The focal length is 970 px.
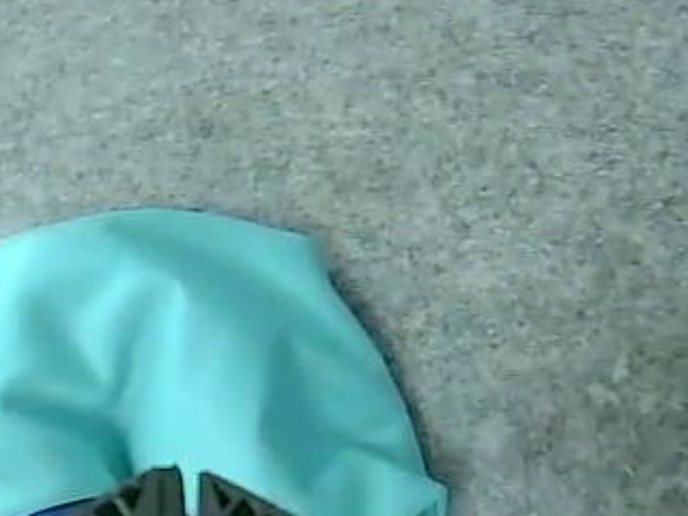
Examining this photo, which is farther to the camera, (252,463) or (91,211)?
(91,211)

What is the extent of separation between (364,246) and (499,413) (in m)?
0.080

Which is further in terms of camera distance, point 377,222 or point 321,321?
point 377,222

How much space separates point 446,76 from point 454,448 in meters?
0.148

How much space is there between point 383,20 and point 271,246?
0.120m

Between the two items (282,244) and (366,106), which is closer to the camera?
(282,244)

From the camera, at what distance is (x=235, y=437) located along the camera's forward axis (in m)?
0.282

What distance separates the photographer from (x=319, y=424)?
0.306m

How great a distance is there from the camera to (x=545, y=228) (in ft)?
1.186

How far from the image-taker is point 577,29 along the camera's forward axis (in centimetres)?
39.2

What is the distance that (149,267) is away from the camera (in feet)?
0.995

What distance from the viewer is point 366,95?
393mm

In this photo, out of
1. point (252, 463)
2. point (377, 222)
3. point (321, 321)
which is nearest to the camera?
point (252, 463)

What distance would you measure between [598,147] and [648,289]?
0.058 m

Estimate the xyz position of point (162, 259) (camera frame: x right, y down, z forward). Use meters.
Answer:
(-0.058, 0.000, 0.309)

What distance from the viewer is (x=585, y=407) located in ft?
1.095

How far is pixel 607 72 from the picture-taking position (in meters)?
0.383

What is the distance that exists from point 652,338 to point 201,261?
0.155 metres

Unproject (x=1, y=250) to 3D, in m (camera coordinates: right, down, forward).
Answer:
(-0.118, -0.003, 0.325)

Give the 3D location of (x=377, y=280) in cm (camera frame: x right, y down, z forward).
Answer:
(1.2, 0.8, 36.2)

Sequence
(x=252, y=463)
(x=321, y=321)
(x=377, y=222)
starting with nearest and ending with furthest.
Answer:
(x=252, y=463), (x=321, y=321), (x=377, y=222)

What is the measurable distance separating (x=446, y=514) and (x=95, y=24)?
10.15 inches

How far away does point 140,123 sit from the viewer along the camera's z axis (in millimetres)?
403
